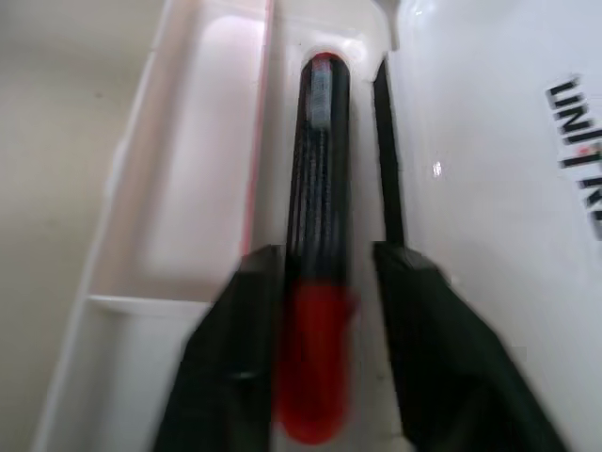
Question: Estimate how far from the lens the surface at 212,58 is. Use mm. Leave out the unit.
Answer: 148

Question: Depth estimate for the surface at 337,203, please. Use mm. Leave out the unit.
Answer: 108

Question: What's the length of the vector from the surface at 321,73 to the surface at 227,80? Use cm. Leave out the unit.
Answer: 3.8

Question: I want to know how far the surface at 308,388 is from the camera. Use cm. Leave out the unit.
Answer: 8.7

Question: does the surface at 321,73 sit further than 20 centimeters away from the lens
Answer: no

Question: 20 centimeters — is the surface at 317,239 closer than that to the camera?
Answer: yes

